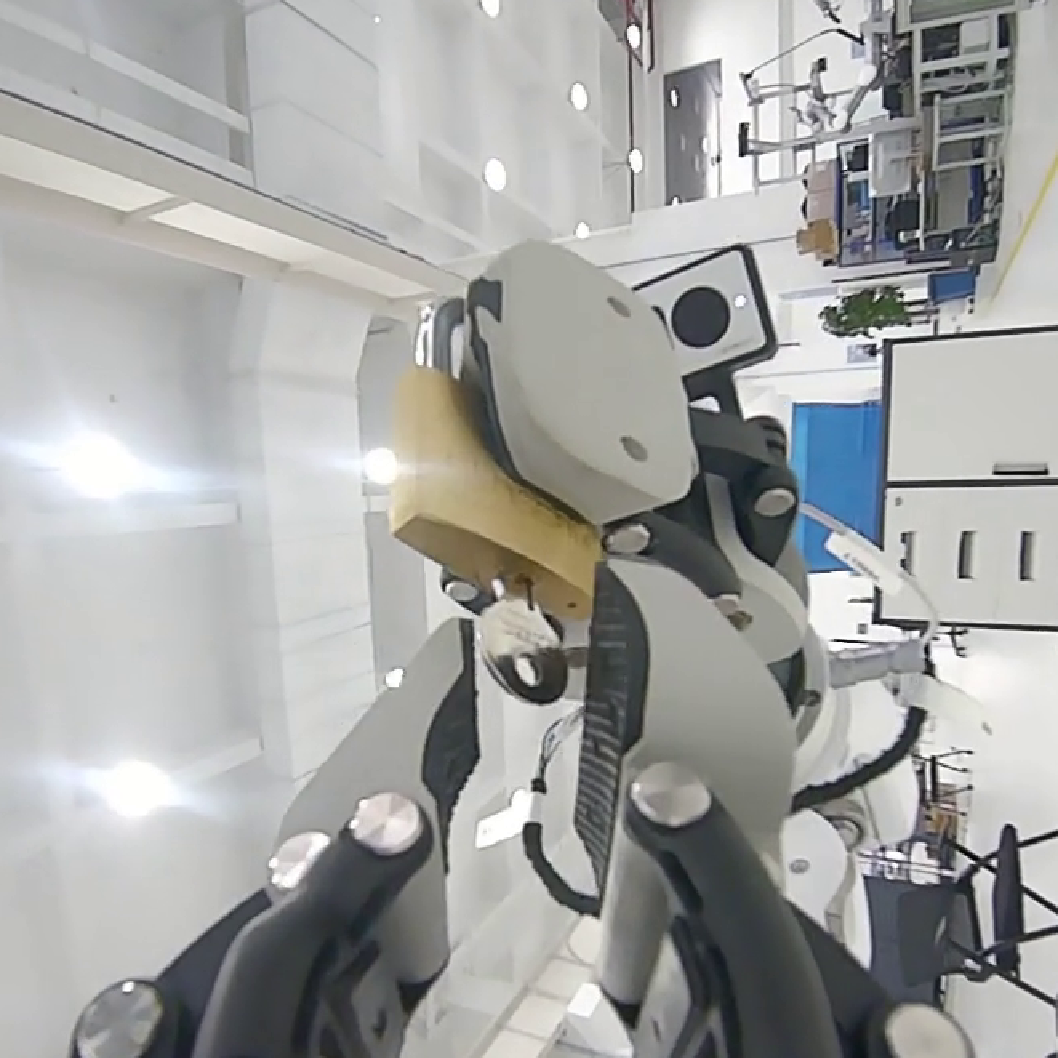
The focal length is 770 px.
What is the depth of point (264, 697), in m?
4.24
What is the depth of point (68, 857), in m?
3.38
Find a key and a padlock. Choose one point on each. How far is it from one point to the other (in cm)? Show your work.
Key: at (522, 649), depth: about 15.6 cm
Padlock: at (479, 487), depth: about 15.2 cm
Gap across the image: about 3.3 cm
Depth gap = 15.6 - 15.2 = 0.4 cm
Total distance = sqrt(gap across the image^2 + depth gap^2) = sqrt(3.3^2 + 0.4^2) = 3.3 cm
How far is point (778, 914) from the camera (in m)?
0.09
